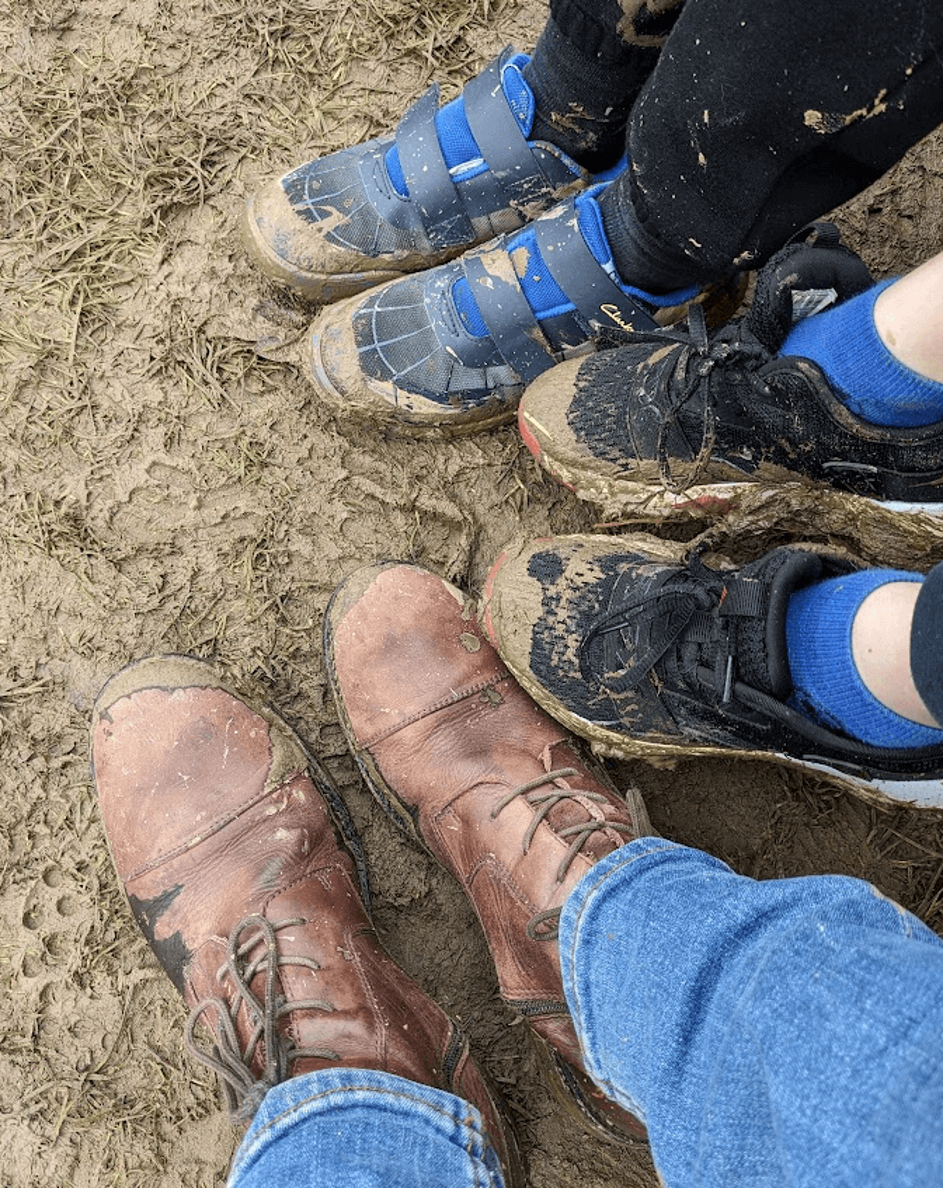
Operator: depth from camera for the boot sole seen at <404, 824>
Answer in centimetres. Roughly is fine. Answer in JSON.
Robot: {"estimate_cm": 55}
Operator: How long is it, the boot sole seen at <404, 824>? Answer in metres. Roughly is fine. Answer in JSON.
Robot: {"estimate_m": 0.28}
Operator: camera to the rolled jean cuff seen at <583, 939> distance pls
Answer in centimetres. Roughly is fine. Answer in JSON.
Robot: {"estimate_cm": 41}
